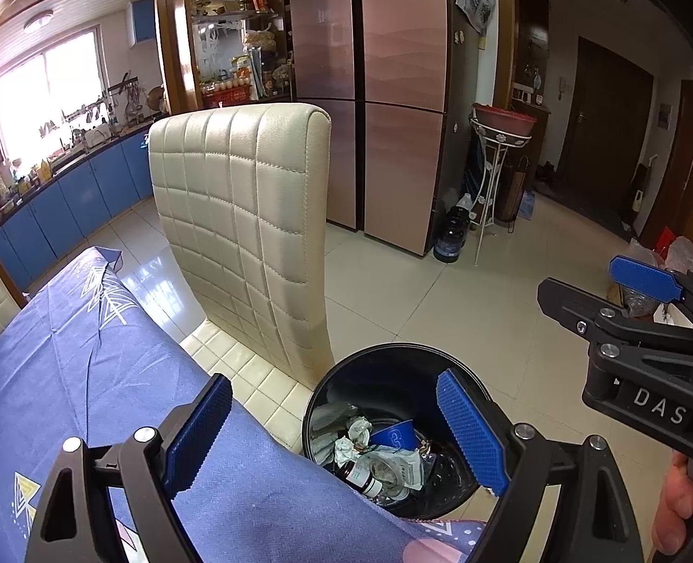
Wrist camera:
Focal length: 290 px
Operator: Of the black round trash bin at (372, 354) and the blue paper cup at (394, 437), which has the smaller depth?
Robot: The black round trash bin.
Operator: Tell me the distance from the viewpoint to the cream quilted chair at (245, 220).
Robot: 33.8 cm.
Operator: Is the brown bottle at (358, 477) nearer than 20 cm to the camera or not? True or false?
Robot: False.
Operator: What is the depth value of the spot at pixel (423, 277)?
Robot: 145.6 cm.
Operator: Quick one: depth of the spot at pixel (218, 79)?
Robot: 146.0 cm.
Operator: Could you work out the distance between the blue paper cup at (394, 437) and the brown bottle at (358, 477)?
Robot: 9.6 cm.
